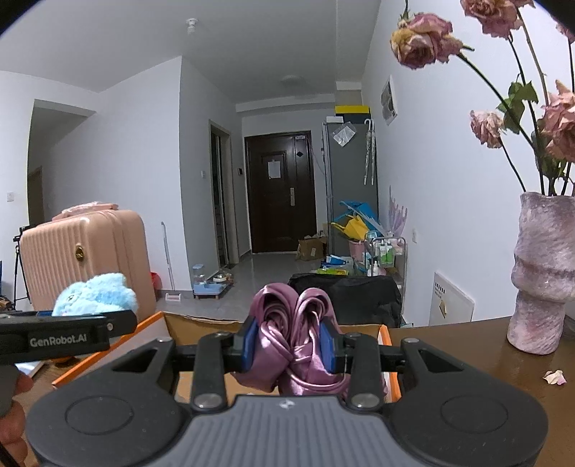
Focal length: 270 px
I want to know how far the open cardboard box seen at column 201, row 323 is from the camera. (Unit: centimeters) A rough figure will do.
37 cm
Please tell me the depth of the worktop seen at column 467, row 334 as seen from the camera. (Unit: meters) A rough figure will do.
0.36 m
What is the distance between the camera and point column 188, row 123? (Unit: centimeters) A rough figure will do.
249 cm
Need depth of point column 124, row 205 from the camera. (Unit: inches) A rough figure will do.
101 in
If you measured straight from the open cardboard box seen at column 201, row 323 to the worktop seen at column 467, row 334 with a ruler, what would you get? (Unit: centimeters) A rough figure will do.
43 cm
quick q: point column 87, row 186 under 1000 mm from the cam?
No
